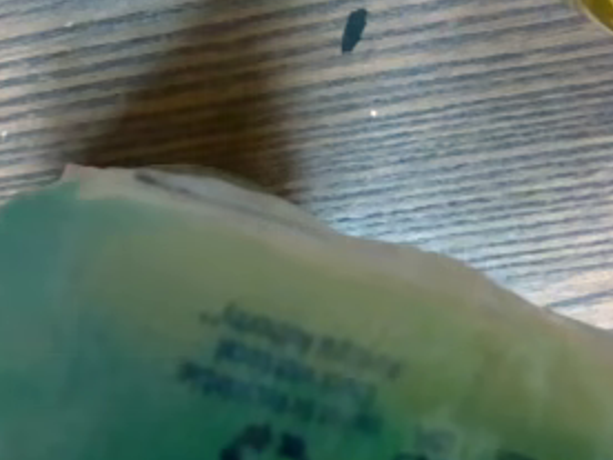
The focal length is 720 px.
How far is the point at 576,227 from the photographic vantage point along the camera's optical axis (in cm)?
17.3

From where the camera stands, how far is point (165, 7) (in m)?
0.147

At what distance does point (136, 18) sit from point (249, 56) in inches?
0.96

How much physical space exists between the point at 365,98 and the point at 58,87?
0.213ft

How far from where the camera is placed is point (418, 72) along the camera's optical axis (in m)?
0.156

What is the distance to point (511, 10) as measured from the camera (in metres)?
0.153

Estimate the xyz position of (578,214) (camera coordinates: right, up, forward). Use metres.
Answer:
(0.059, 0.003, 0.172)

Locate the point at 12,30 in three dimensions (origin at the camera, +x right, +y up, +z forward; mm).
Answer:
(-61, 42, 145)

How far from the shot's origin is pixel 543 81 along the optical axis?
0.523ft

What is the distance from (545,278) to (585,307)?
1.3cm

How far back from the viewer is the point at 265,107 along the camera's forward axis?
15.6 centimetres

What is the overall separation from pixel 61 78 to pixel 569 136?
10.8cm

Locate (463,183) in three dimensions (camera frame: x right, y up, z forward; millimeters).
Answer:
(33, 10, 166)

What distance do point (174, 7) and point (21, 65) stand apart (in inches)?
1.37

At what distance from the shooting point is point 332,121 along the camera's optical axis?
0.159 m

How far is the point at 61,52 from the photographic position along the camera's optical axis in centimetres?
14.8

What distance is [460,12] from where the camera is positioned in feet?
0.501

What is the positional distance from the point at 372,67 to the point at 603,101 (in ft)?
0.158
